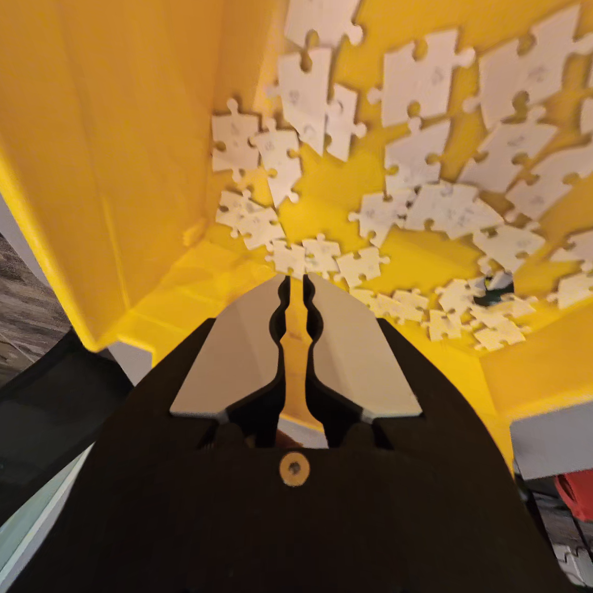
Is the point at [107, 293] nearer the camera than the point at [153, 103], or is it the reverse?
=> point at [153, 103]
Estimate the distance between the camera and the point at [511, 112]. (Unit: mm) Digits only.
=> 108
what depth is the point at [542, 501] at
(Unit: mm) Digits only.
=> 2367
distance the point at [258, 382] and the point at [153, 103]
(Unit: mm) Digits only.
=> 108
